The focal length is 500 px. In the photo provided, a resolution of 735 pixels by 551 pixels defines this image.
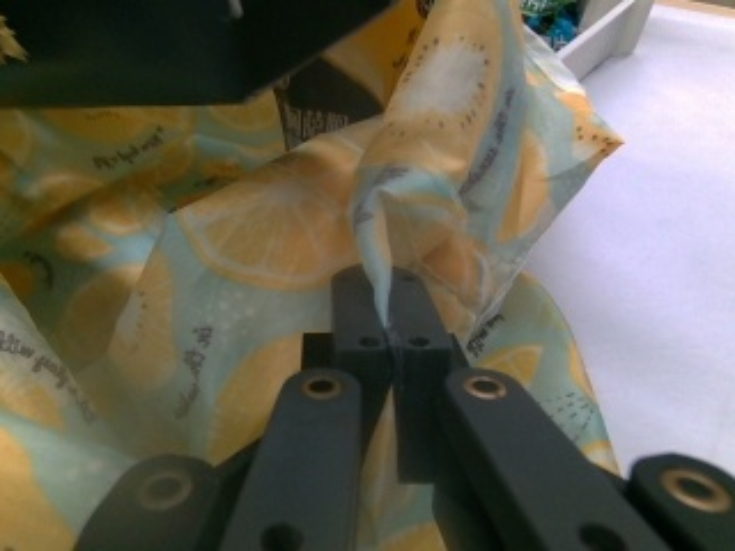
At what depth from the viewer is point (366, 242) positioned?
3.81 inches

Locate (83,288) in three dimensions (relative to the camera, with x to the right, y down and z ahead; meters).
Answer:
(-0.113, 0.005, 0.190)

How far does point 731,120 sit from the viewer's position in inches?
10.80

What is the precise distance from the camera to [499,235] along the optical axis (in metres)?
0.137

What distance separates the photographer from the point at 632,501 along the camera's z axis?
59 millimetres

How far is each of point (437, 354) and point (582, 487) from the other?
0.029 metres

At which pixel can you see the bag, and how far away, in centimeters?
(219, 242), 11.5 centimeters

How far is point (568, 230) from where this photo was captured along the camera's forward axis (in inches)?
9.00

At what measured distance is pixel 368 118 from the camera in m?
0.123

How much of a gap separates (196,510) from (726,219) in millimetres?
254

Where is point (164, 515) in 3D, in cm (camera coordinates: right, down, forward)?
(-2.1, 2.5, 5.1)

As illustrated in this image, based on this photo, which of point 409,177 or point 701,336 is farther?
point 701,336

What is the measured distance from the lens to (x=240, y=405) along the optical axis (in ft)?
0.342

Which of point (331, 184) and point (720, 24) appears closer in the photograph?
point (331, 184)

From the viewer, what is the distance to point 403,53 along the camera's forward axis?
4.25 inches

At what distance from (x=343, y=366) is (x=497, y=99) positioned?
7.5cm

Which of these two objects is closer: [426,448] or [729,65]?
[426,448]

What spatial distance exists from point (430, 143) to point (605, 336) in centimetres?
12.7
